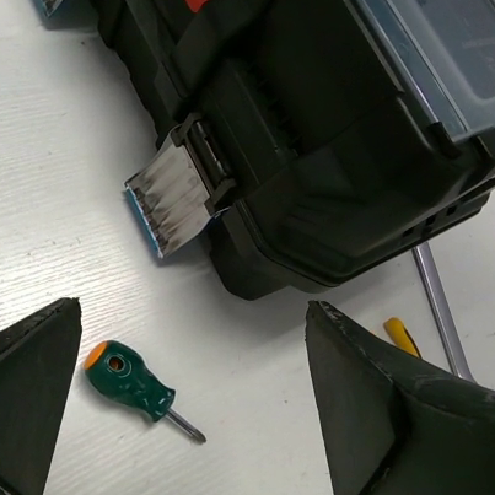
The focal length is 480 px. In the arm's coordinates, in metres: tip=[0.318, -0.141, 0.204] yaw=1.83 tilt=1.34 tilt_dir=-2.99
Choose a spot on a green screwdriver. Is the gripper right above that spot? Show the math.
Green screwdriver: pixel (117, 371)
Going straight down, the gripper lands at: (80, 395)
Error right in the image: about 0.015 m
Error up in the image: about 0.011 m
Image right, in the arm's axes = (cos(yaw), sin(yaw)) = (cos(1.83), sin(1.83)) = (-0.256, 0.967)
Image up, in the arm's axes = (-sin(yaw), cos(yaw)) = (-0.967, -0.256)
Move = error right * image right + error up * image up = 0.015 * (-0.256, 0.967) + 0.011 * (-0.967, -0.256) = (-0.014, 0.012) m
New position = tip + move = (0.318, -0.141) + (-0.014, 0.012) = (0.304, -0.129) m
Length of the move = sqrt((-0.014)^2 + 0.012^2) = 0.018 m
Lined up (within 0.02 m)? 0.018 < 0.02, so yes
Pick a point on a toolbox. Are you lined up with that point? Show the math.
Toolbox: pixel (349, 103)
Going straight down, the gripper lands at: (80, 395)
Error right in the image: about 0.080 m
Error up in the image: about 0.114 m
Image right, in the arm's axes = (cos(yaw), sin(yaw)) = (cos(1.83), sin(1.83)) = (-0.256, 0.967)
Image up, in the arm's axes = (-sin(yaw), cos(yaw)) = (-0.967, -0.256)
Move = error right * image right + error up * image up = 0.080 * (-0.256, 0.967) + 0.114 * (-0.967, -0.256) = (-0.131, 0.048) m
New position = tip + move = (0.318, -0.141) + (-0.131, 0.048) = (0.187, -0.093) m
Length of the move = sqrt((-0.131)^2 + 0.048^2) = 0.140 m
Lined up (within 0.02 m)? 0.140 >= 0.02, so no
